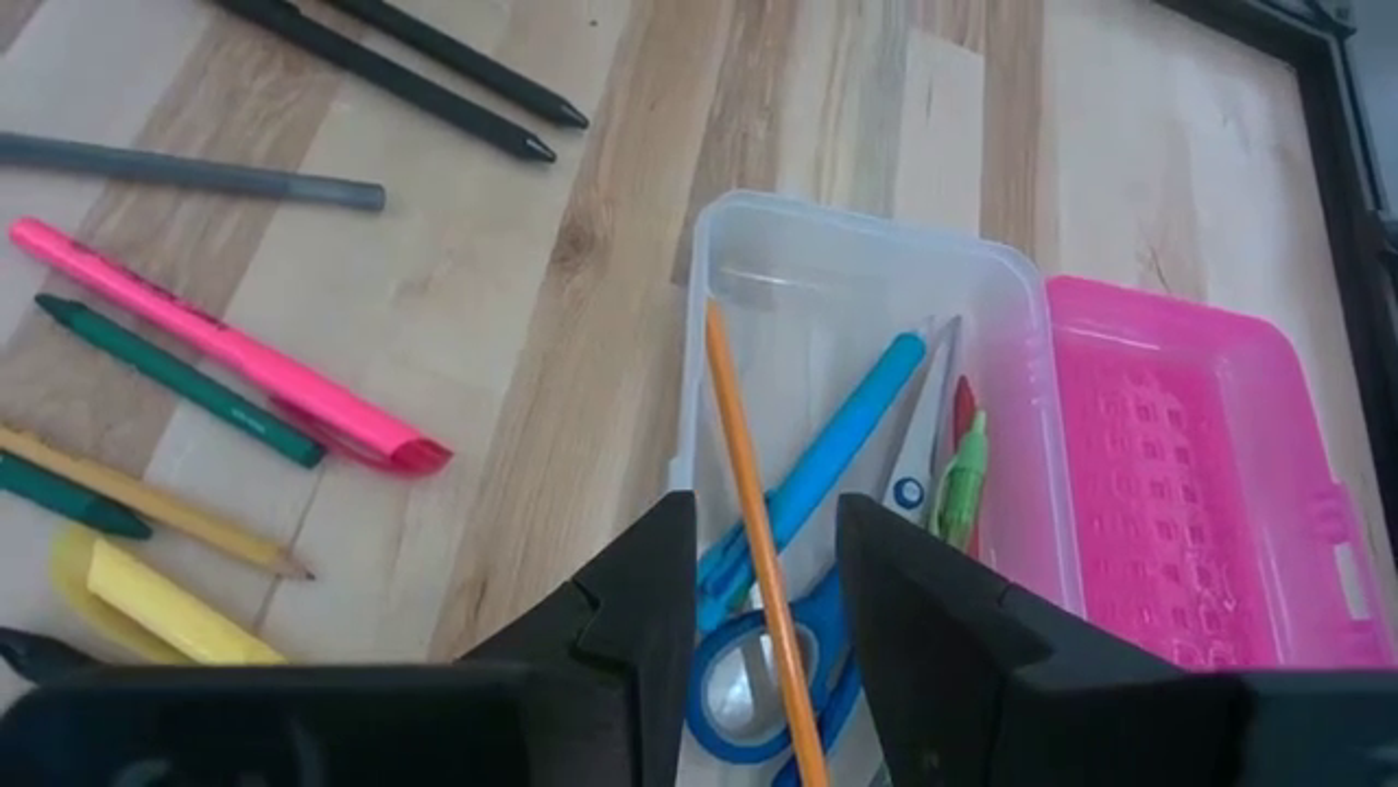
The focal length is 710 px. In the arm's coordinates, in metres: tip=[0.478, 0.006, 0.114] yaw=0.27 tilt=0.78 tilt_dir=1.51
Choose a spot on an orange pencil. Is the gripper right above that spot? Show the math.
Orange pencil: pixel (715, 335)
Where the gripper would land: (614, 592)
Error right in the picture ~ 0.026 m
Error up in the picture ~ 0.081 m
Picture right, in the arm's axes = (cos(yaw), sin(yaw)) = (cos(0.27), sin(0.27)) = (0.964, 0.267)
Picture up, in the arm's axes = (-sin(yaw), cos(yaw)) = (-0.267, 0.964)
Move = error right * picture right + error up * picture up = 0.026 * (0.964, 0.267) + 0.081 * (-0.267, 0.964) = (0.003, 0.085) m
Goal = tip + move = (0.478, 0.006) + (0.003, 0.085) = (0.481, 0.091) m
Distance to move = sqrt(0.003**2 + 0.085**2) = 0.085 m
Lined up (within 0.02 m)? 0.085 >= 0.02, so no
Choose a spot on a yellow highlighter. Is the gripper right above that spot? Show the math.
Yellow highlighter: pixel (138, 608)
Where the gripper would land: (614, 592)
Error right in the picture ~ -0.122 m
Error up in the picture ~ -0.009 m
Picture right, in the arm's axes = (cos(yaw), sin(yaw)) = (cos(0.27), sin(0.27)) = (0.964, 0.267)
Picture up, in the arm's axes = (-sin(yaw), cos(yaw)) = (-0.267, 0.964)
Move = error right * picture right + error up * picture up = -0.122 * (0.964, 0.267) + (-0.009) * (-0.267, 0.964) = (-0.115, -0.041) m
Goal = tip + move = (0.478, 0.006) + (-0.115, -0.041) = (0.363, -0.035) m
Distance to move = sqrt((-0.115)**2 + (-0.041)**2) = 0.122 m
Lined up (within 0.02 m)? 0.122 >= 0.02, so no
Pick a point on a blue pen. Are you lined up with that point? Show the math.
Blue pen: pixel (794, 501)
Where the gripper would land: (614, 592)
Error right in the picture ~ 0.055 m
Error up in the picture ~ 0.028 m
Picture right, in the arm's axes = (cos(yaw), sin(yaw)) = (cos(0.27), sin(0.27)) = (0.964, 0.267)
Picture up, in the arm's axes = (-sin(yaw), cos(yaw)) = (-0.267, 0.964)
Move = error right * picture right + error up * picture up = 0.055 * (0.964, 0.267) + 0.028 * (-0.267, 0.964) = (0.046, 0.042) m
Goal = tip + move = (0.478, 0.006) + (0.046, 0.042) = (0.524, 0.048) m
Distance to move = sqrt(0.046**2 + 0.042**2) = 0.062 m
Lined up (within 0.02 m)? 0.062 >= 0.02, so no
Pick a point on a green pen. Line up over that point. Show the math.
Green pen: pixel (103, 335)
Where the gripper would land: (614, 592)
Error right in the picture ~ -0.149 m
Error up in the picture ~ 0.064 m
Picture right, in the arm's axes = (cos(yaw), sin(yaw)) = (cos(0.27), sin(0.27)) = (0.964, 0.267)
Picture up, in the arm's axes = (-sin(yaw), cos(yaw)) = (-0.267, 0.964)
Move = error right * picture right + error up * picture up = -0.149 * (0.964, 0.267) + 0.064 * (-0.267, 0.964) = (-0.161, 0.022) m
Goal = tip + move = (0.478, 0.006) + (-0.161, 0.022) = (0.317, 0.028) m
Distance to move = sqrt((-0.161)**2 + 0.022**2) = 0.162 m
Lined up already (within 0.02 m)? 0.162 >= 0.02, so no
